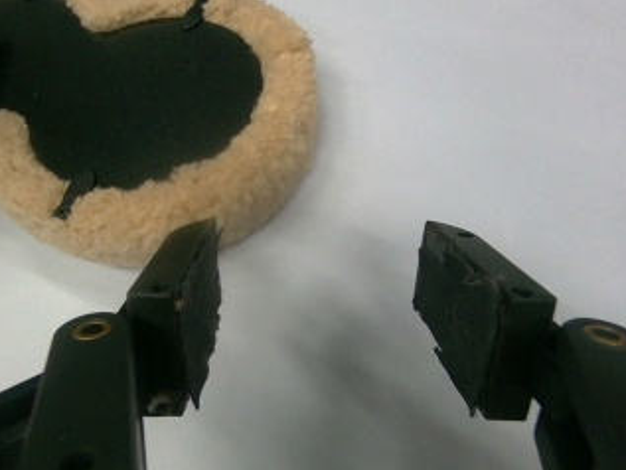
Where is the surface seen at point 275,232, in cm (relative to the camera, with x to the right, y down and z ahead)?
(-1.4, -0.1, 15.7)

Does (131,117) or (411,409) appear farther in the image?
(131,117)

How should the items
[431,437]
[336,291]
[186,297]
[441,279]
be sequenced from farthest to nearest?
[336,291] > [431,437] > [441,279] > [186,297]

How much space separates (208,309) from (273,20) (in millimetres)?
133

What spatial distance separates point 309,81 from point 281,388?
106mm

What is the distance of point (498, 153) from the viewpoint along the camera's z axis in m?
0.173

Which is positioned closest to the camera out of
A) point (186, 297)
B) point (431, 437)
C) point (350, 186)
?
point (186, 297)

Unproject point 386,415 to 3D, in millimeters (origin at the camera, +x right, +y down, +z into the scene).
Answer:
(21, 52, 127)

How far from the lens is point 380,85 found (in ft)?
0.630

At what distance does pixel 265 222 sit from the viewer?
158 millimetres

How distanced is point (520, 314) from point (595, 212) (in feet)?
0.366

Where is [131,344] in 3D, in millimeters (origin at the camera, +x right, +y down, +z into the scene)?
(-28, 17, 63)

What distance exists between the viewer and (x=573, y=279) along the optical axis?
14.7 centimetres

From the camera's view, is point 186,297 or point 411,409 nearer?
point 186,297

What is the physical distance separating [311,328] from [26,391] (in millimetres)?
89

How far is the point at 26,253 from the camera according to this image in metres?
0.154

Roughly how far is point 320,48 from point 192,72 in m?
0.071

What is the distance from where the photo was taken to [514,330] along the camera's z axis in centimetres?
7.3

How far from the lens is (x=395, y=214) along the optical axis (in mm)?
160

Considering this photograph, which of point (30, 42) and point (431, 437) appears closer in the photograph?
point (431, 437)

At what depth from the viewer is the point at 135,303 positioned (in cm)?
6.8

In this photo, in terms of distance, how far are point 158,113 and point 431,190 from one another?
4.12 inches

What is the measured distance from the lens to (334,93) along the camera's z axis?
0.624 feet
